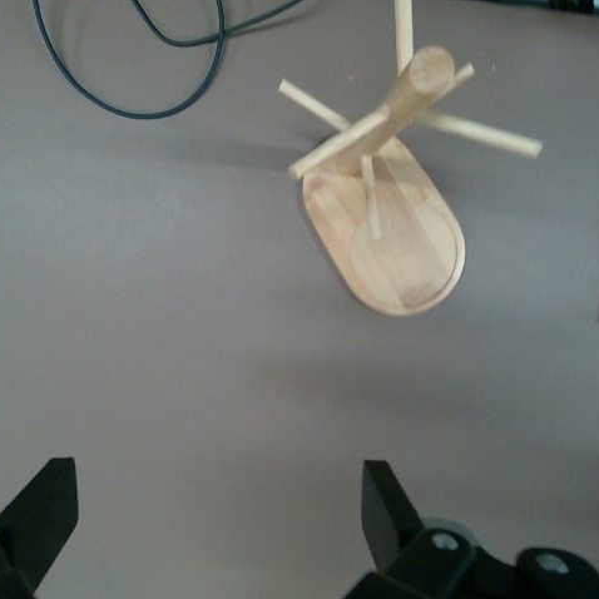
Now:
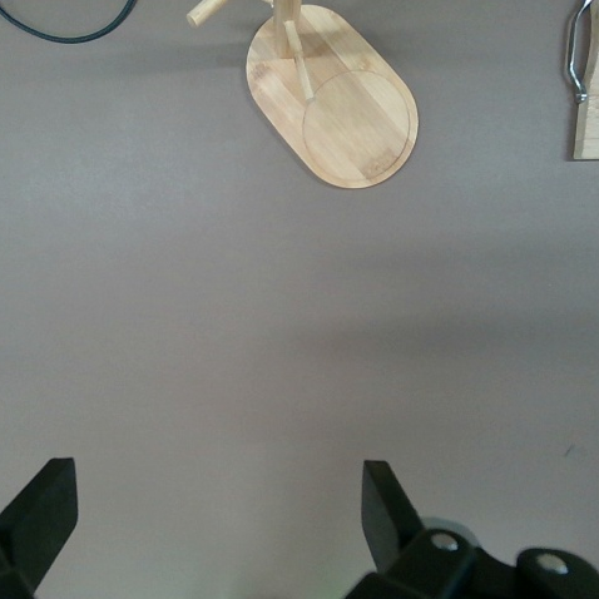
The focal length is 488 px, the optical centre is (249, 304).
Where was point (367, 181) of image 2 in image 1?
[404, 308]
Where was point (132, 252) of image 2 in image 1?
[151, 336]
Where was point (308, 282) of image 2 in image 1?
[327, 398]
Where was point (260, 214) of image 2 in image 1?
[290, 322]
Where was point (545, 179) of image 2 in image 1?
[578, 337]
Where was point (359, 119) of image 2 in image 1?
[406, 247]
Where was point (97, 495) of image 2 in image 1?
[61, 583]
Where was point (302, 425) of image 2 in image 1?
[295, 543]
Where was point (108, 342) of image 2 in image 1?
[107, 423]
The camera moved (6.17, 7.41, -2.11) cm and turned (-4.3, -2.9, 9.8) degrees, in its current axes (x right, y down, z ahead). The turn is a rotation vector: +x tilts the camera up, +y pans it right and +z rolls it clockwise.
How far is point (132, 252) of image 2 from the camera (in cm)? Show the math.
Same point in image 1: (151, 336)
Lens distortion: small
Corrected for the turn = (151, 336) rotated by (4.3, 2.9, -9.8) degrees = (180, 313)
Shift in y = 313 - 252 = 61 px
Pixels from centre = 313 - 304 = 9 px
Depth = (focal length * move down - pixels from centre * move ahead) / shift = (488 * 7.41 - 9 * (-2.11)) / 61 = (3616.08 - (-18.99)) / 61 = 3635.07 / 61 = 59.6 cm
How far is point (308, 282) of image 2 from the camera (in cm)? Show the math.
Same point in image 1: (327, 398)
Lens distortion: small
Corrected for the turn = (327, 398) rotated by (4.3, 2.9, -9.8) degrees = (363, 345)
Shift in y = 345 - 282 = 63 px
Pixels from centre = 345 - 304 = 41 px
Depth = (focal length * move down - pixels from centre * move ahead) / shift = (488 * 7.41 - 41 * (-2.11)) / 63 = (3616.08 - (-86.51)) / 63 = 3702.59 / 63 = 58.8 cm
